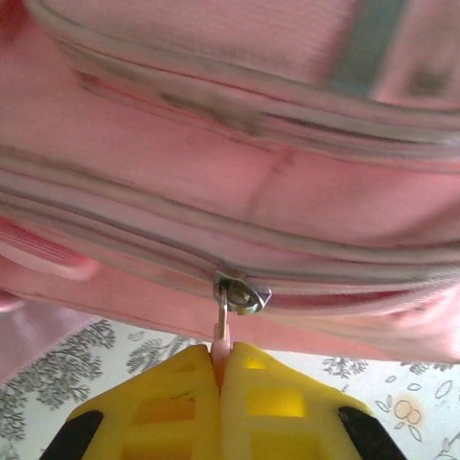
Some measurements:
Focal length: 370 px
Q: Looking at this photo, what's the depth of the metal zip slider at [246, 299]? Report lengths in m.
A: 0.078
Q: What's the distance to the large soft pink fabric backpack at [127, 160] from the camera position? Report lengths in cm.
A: 7.8
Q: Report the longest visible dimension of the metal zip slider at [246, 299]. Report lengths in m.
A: 0.012
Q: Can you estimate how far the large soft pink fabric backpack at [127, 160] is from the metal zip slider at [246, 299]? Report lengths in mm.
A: 38
